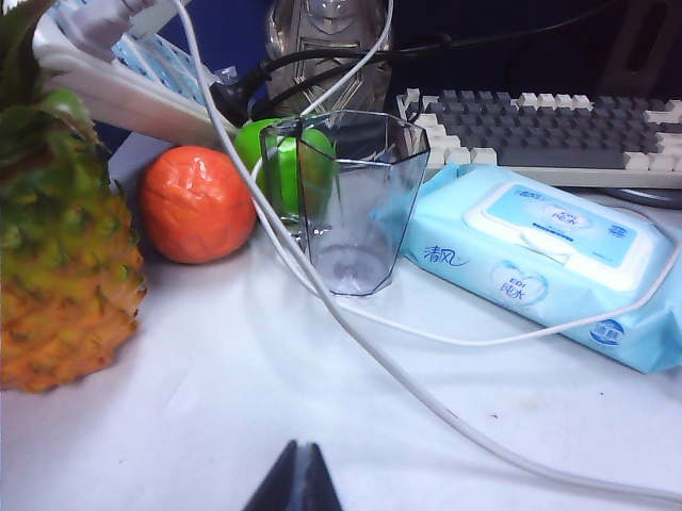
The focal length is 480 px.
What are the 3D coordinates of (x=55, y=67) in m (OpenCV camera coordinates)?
(-0.131, -0.084, 0.216)

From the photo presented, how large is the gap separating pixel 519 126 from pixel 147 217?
353 mm

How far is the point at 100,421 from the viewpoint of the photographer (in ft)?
0.790

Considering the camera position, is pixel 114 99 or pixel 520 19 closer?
pixel 114 99

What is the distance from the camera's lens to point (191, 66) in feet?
1.354

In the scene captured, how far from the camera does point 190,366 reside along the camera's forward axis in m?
0.270

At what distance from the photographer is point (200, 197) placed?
0.300m

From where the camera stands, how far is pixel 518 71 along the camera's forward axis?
1.738 feet

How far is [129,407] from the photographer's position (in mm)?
248

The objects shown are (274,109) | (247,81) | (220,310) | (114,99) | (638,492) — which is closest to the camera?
(638,492)

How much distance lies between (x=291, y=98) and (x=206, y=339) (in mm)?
262

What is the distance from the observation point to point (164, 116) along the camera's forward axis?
30.3 centimetres

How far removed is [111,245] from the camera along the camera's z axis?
0.754ft

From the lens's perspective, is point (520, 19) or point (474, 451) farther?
point (520, 19)

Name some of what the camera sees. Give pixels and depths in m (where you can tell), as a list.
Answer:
- pineapple (58, 234): 0.203 m
- white cable (401, 375)
- clear faceted cup (346, 203)

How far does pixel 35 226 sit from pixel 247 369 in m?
0.128

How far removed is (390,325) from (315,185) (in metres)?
0.099

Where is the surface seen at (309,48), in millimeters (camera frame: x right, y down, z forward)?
(-36, -188, 437)
